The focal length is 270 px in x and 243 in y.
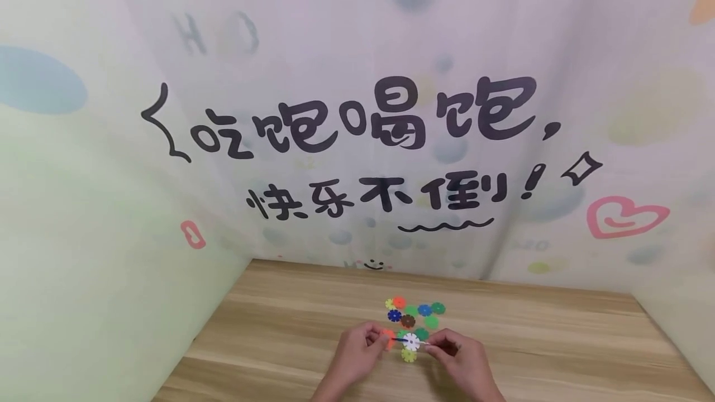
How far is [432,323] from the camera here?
0.608 meters

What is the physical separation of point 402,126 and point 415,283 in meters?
0.469

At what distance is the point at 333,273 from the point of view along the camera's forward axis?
2.478ft

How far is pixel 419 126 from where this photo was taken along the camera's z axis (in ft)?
1.485

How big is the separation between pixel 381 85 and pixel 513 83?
0.193 metres

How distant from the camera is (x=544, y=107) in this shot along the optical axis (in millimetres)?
404

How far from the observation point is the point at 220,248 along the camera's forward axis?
68.3 cm

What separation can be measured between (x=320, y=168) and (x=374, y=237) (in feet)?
0.802

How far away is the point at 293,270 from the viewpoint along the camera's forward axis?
77.5 cm

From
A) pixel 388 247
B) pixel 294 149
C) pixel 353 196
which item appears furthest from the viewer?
pixel 388 247

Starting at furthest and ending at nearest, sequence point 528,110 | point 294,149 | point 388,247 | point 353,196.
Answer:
point 388,247 > point 353,196 > point 294,149 > point 528,110

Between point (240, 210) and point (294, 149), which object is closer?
point (294, 149)

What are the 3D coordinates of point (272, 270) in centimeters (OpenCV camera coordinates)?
(-25.4, 22.4, 78.4)

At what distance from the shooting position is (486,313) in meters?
0.618

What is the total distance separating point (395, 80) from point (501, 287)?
0.606 meters

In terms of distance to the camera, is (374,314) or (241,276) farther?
(241,276)

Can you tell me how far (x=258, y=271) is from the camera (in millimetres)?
780

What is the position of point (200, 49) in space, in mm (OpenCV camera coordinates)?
(-244, -259, 412)

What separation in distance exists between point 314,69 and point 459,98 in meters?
0.231

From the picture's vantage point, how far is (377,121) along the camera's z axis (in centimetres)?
46.6

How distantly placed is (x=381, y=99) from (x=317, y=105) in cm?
11.1

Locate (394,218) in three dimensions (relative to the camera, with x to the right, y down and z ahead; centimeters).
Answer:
(8.1, 4.3, 60.4)

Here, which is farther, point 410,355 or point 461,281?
point 461,281
